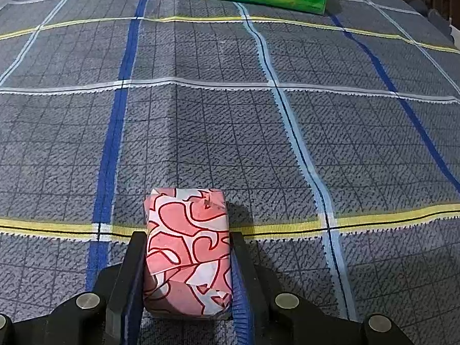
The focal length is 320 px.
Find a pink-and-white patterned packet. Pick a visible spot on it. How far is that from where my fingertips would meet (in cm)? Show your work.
Where the fingertips would meet: pixel (188, 246), depth ≈ 12.9 cm
Pink-and-white patterned packet: pixel (188, 253), depth ≈ 10.4 cm
Forward = object depth − fingertip depth = 10.4 − 12.9 = -2.5 cm
Right of the fingertips ≈ 0.0 cm
Down from the fingertips ≈ -0.4 cm
Distance = √(forward² + right² + down²) = √((-2.5)² + 0.0² + (-0.4)²) = 2.5 cm
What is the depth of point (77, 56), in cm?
23.4
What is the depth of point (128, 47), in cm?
23.9
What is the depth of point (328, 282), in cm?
11.5
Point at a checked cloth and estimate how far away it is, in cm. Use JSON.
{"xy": [389, 146], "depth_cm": 16.6}
